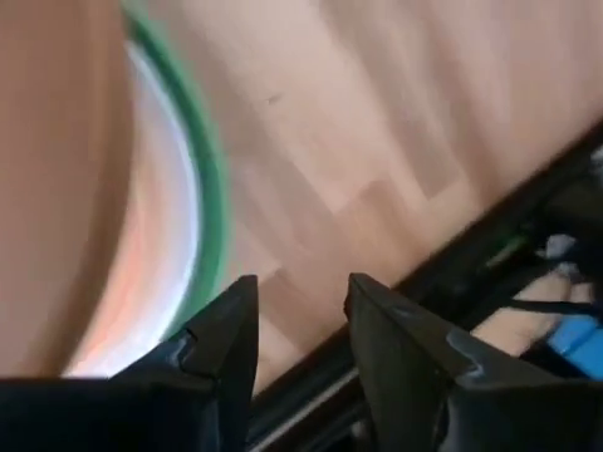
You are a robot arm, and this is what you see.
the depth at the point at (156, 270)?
From the lens, the point at (156, 270) is about 22 cm away.
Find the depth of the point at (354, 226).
From the viewpoint of this photo, the point at (354, 226) is 26 cm away.
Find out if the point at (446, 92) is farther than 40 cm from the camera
No.
